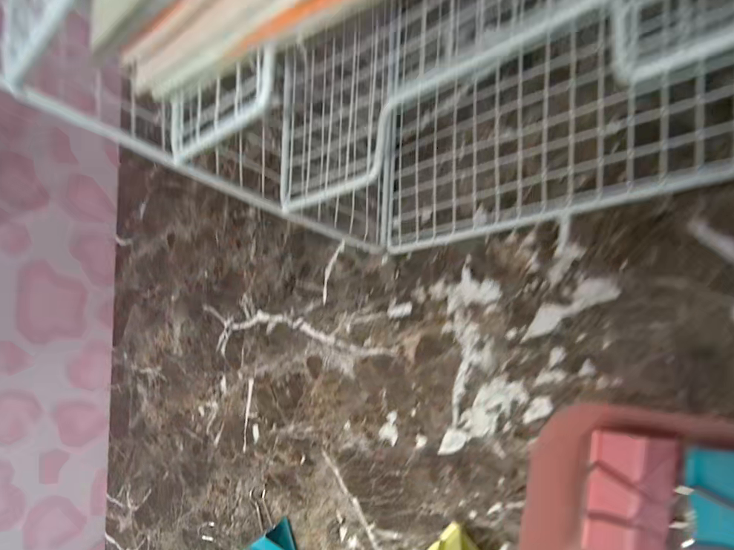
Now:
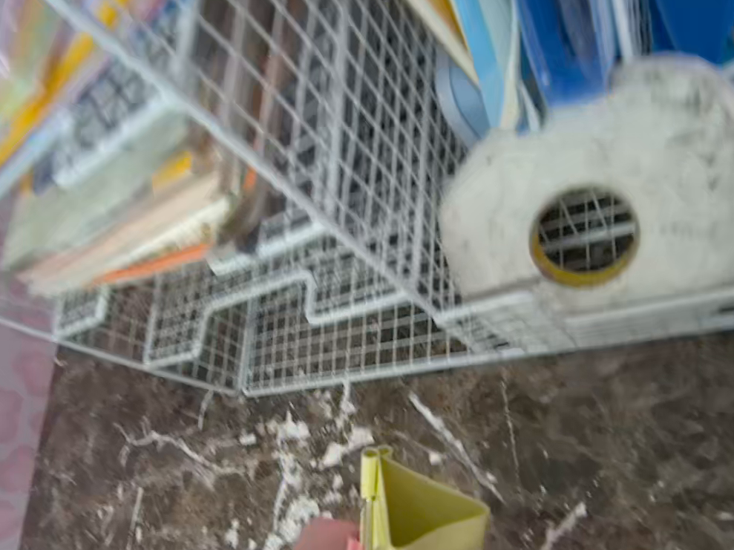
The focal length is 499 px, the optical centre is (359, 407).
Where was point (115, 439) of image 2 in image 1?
[208, 324]
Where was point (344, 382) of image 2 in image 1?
[561, 216]
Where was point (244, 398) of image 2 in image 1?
[389, 257]
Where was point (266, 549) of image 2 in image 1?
[444, 447]
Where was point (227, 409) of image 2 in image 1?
[363, 274]
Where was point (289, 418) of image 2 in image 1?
[466, 276]
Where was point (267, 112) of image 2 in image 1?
out of view
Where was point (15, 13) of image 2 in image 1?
out of view
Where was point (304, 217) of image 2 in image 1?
out of view
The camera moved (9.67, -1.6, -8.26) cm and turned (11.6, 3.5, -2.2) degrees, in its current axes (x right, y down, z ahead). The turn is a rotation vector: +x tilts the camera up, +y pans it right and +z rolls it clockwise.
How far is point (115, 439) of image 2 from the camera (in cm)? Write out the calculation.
In image 1: (208, 324)
Lens distortion: small
Corrected for the turn = (208, 324) rotated by (-11.6, -3.5, 2.2) degrees = (178, 419)
Disparity in x = 178 − 115 = 63 px
Pixels from centre = 178 − 359 = -181 px
Depth = (focal length × move right − pixels from centre × move ahead) / disparity = (499 × 9.67 − (-181) × (-8.26)) / 63 = (4825.33 − 1495.06) / 63 = 3330.27 / 63 = 52.9 cm
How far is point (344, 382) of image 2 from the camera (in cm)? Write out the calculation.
In image 1: (561, 216)
Lens distortion: small, but non-square pixels can throw off triangulation
Depth by eye ≈ 34.9 cm
